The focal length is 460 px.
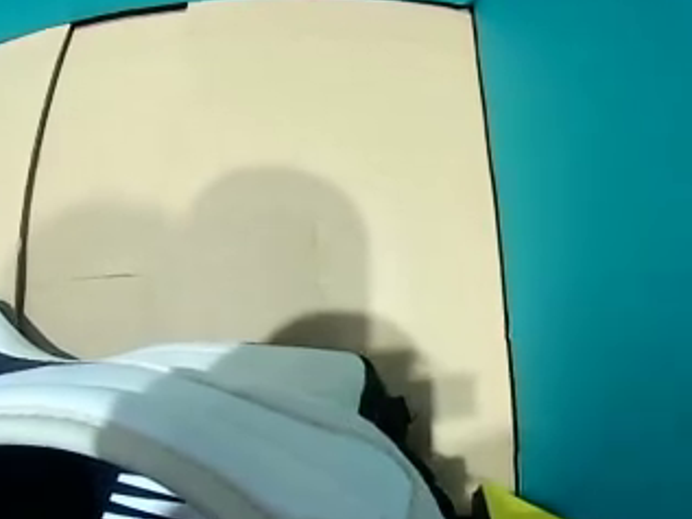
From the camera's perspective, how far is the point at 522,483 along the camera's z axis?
0.162m

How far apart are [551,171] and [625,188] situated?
42 millimetres

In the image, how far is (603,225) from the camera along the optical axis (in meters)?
0.118

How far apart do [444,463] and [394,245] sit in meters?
0.090

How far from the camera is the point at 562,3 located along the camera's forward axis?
0.132 m

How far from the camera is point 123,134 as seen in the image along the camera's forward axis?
0.600ft

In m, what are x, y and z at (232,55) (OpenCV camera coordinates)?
(-0.055, -0.094, 0.195)

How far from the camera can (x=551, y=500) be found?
14.0 cm

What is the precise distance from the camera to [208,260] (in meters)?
0.175

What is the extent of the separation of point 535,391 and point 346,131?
0.427 ft

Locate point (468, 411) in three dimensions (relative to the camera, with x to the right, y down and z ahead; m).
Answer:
(0.048, 0.060, 0.172)

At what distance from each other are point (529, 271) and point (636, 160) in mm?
69

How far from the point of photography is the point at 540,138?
154 millimetres

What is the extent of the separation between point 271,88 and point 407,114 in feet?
0.199

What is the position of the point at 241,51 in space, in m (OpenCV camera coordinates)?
(-0.051, -0.096, 0.196)

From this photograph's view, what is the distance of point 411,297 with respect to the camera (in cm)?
18.0

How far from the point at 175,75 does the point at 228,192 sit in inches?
2.61

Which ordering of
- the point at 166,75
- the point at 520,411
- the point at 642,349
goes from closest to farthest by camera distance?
1. the point at 642,349
2. the point at 520,411
3. the point at 166,75

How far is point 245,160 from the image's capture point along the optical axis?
185mm

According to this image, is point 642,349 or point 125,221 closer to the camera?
point 642,349

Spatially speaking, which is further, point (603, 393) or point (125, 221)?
point (125, 221)

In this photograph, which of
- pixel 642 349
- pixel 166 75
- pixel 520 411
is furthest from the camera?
pixel 166 75

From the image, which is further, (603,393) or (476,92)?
(476,92)
